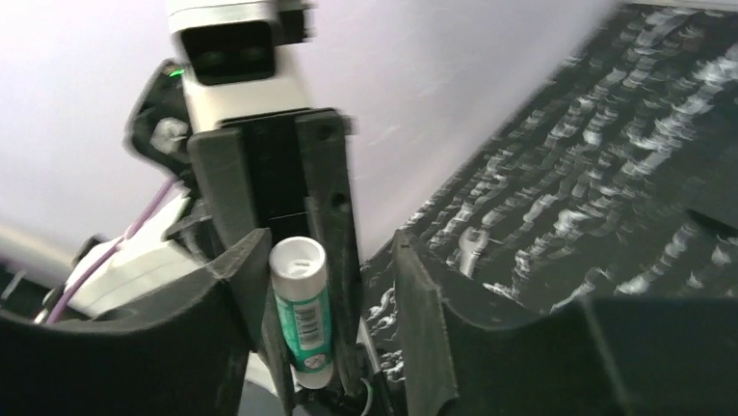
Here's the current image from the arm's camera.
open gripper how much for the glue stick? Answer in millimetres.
Edge to edge, the glue stick spans 19 mm.
